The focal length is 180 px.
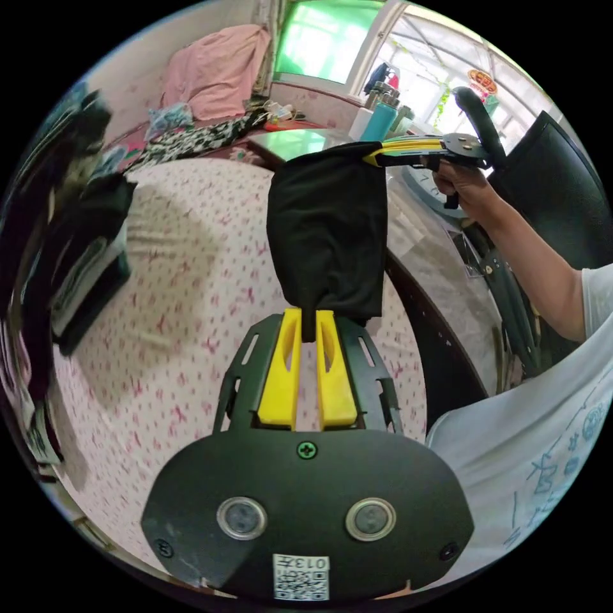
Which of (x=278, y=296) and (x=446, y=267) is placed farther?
(x=446, y=267)

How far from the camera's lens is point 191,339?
176 mm

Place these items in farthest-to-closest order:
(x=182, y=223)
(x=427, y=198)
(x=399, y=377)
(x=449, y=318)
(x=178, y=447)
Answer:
(x=427, y=198) > (x=449, y=318) > (x=399, y=377) > (x=182, y=223) > (x=178, y=447)

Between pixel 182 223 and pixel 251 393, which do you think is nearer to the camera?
pixel 251 393

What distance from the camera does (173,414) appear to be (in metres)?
0.153

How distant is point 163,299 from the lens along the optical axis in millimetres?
171

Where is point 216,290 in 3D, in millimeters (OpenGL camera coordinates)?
(-108, 24, -193)

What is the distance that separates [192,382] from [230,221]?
207 millimetres

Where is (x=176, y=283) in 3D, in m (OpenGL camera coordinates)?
(-0.158, 0.033, -0.178)

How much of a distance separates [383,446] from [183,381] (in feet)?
0.680

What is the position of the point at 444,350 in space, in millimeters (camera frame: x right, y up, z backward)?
(279, -80, -303)

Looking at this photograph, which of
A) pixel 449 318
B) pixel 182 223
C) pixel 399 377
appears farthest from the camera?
pixel 449 318

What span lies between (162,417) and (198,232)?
236 millimetres

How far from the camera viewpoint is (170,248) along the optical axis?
0.180 metres

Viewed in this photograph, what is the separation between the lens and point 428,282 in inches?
11.87

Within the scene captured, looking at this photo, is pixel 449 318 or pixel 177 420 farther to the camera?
pixel 449 318

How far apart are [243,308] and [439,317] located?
33.4cm

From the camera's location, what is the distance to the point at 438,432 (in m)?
0.270

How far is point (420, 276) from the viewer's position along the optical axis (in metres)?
0.297

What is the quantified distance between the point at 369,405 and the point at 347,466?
0.089ft

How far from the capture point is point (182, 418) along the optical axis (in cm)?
15.6

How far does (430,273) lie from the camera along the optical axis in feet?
1.015

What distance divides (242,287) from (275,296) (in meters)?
0.042
